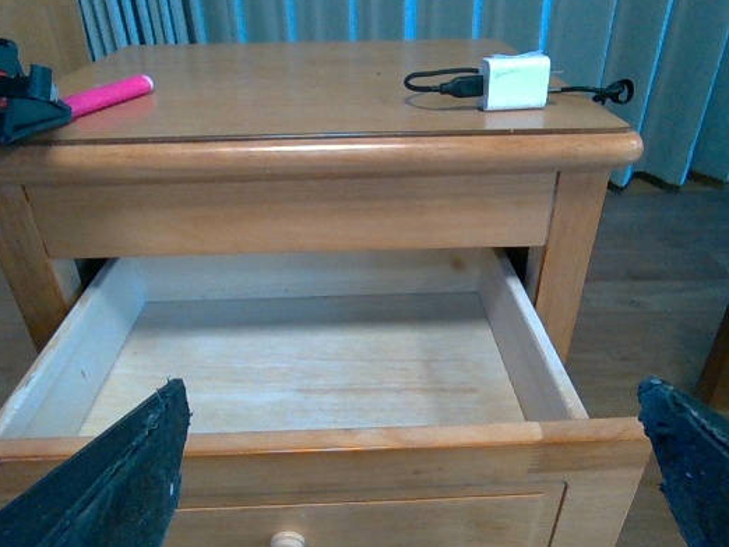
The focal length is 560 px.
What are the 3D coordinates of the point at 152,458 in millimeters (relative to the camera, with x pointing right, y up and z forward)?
(-32, -28, 84)

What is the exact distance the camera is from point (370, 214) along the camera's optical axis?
40.1cm

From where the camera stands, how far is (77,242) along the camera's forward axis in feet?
1.330

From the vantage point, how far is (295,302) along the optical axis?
0.557 meters

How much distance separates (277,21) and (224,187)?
42.97 inches

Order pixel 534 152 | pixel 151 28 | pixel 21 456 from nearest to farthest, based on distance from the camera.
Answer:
pixel 21 456
pixel 534 152
pixel 151 28

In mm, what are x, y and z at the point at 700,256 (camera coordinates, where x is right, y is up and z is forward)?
(747, 39, 1231)

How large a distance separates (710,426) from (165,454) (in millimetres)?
85

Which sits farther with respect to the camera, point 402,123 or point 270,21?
point 270,21

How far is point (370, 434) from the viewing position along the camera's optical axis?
272 mm

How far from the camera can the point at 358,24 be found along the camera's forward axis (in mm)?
1353

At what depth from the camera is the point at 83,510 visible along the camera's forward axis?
68 mm

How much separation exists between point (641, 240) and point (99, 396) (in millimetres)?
1223

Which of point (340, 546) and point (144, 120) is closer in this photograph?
point (340, 546)

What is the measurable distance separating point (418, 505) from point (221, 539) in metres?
0.108

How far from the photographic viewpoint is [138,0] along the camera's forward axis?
1228 mm

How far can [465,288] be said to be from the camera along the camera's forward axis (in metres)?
0.568

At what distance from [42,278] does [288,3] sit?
1107 millimetres

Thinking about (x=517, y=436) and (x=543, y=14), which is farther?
(x=543, y=14)

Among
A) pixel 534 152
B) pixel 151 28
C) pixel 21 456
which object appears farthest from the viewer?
pixel 151 28

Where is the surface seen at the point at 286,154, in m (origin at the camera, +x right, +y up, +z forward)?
(-0.051, 0.078, 0.363)

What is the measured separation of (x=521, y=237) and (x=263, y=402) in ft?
0.784

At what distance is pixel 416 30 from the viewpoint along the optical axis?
4.481 ft
